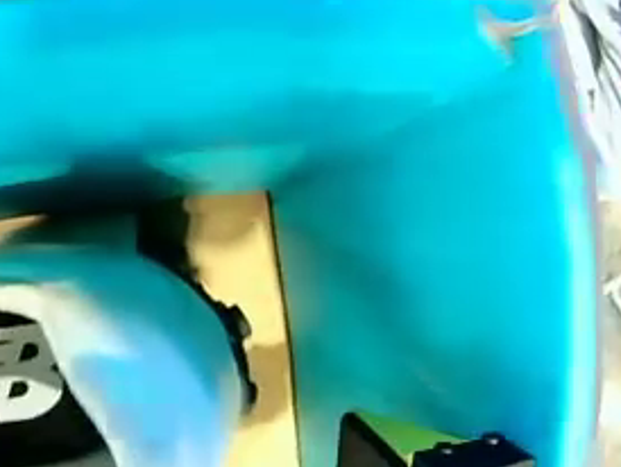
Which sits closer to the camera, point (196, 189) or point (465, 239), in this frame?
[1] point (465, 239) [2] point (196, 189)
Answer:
[1]
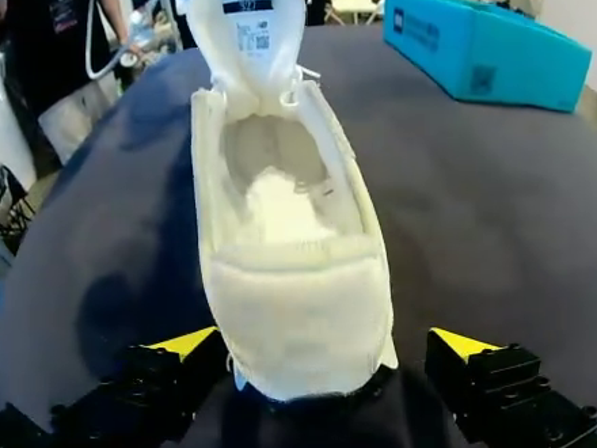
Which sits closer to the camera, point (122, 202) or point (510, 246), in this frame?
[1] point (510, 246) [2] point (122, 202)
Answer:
[1]
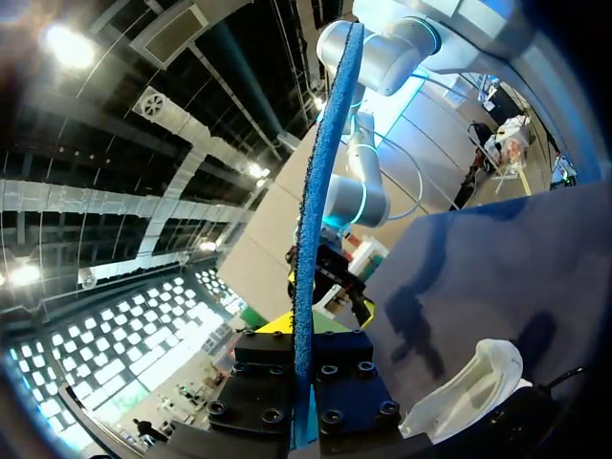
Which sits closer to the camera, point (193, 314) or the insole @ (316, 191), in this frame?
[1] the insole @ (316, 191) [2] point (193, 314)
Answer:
[1]
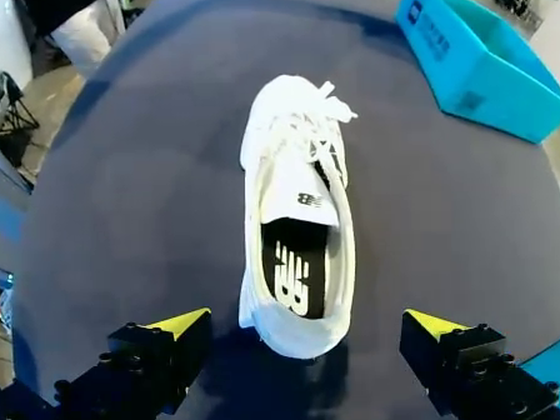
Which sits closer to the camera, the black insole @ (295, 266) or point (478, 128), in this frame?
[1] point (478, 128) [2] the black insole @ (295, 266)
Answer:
[2]
